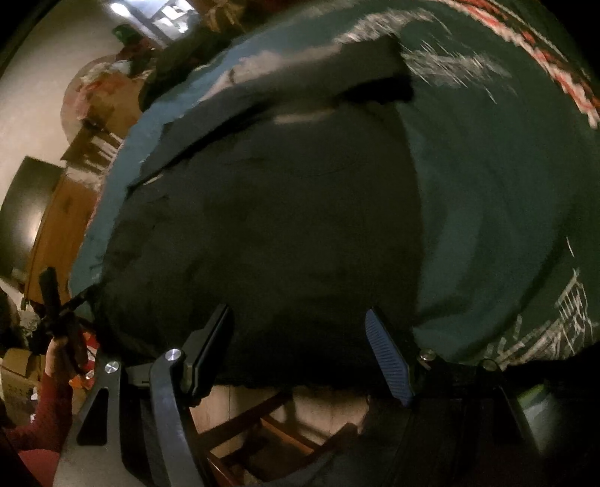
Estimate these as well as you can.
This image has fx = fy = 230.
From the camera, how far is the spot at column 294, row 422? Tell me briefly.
61.1 cm or so.
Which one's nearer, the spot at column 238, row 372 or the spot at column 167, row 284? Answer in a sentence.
Pretty sure it's the spot at column 238, row 372.
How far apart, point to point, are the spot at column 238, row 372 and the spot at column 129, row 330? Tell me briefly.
22.3 cm
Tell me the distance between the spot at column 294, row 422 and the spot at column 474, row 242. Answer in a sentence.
I'd say 75.8 cm.
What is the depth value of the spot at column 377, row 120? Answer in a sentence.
It's roughly 18.6 cm from the lens.
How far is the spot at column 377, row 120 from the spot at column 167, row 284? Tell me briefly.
Just about 29.2 cm.
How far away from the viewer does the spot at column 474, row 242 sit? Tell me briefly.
Somewhere near 12.2 cm.
